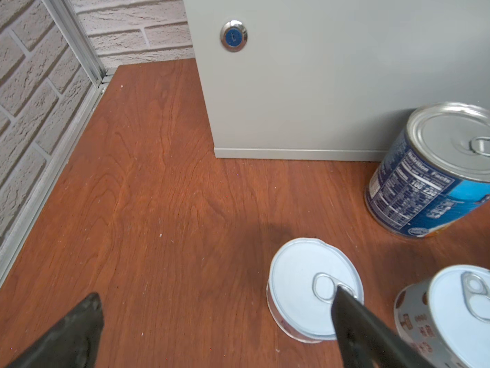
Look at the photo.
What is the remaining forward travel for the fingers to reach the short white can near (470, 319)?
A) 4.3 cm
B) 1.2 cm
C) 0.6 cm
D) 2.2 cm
A

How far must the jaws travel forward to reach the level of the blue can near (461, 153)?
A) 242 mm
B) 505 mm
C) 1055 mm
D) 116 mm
D

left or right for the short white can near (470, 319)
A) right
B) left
A

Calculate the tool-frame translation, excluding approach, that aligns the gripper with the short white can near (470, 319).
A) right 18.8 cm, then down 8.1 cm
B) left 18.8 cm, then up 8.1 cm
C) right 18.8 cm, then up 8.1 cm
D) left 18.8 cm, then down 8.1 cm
A

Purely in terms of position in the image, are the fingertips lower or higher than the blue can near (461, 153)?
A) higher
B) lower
B

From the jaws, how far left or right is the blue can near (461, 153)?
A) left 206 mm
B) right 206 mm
B

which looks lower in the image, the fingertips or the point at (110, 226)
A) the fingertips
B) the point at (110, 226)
A

